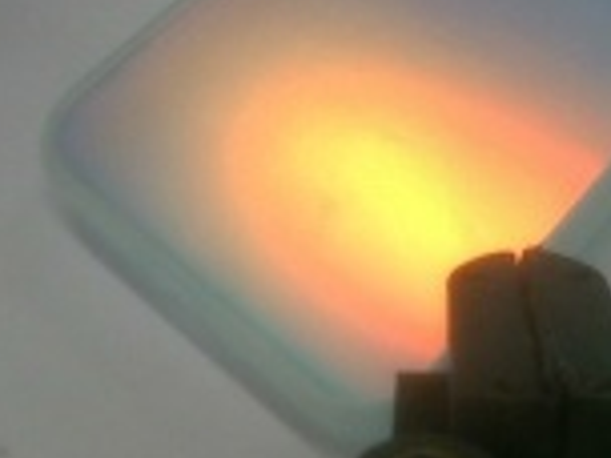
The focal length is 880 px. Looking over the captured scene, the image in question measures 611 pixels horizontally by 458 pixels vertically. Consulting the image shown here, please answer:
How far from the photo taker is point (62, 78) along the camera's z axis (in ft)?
0.522

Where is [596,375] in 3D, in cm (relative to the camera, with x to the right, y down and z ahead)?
(2.6, 1.3, 7.4)

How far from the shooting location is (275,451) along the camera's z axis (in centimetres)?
11.4

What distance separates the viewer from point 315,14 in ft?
0.485

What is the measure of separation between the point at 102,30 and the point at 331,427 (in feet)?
0.291

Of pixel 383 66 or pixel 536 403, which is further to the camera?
pixel 383 66

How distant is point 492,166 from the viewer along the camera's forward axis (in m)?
0.107

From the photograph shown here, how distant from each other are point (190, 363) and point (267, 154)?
0.102ft

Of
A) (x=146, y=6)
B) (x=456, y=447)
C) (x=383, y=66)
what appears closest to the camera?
(x=456, y=447)

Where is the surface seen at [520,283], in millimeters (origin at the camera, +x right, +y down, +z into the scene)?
(23, 6, 90)

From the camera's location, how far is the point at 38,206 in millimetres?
146

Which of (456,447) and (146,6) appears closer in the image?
(456,447)

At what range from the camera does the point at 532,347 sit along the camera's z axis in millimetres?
80

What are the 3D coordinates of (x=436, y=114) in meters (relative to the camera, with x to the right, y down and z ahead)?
(0.018, -0.015, 0.116)

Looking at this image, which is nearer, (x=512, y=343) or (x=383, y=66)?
(x=512, y=343)

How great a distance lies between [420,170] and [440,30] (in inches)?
1.51

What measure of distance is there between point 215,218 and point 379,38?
42 mm

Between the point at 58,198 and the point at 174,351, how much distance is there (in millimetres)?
36

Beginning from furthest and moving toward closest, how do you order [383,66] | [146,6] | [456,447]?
[146,6], [383,66], [456,447]

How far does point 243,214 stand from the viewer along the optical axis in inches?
4.53

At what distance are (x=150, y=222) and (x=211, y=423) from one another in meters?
0.033

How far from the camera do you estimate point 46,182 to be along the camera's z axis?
0.148 meters

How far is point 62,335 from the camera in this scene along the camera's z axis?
0.132m
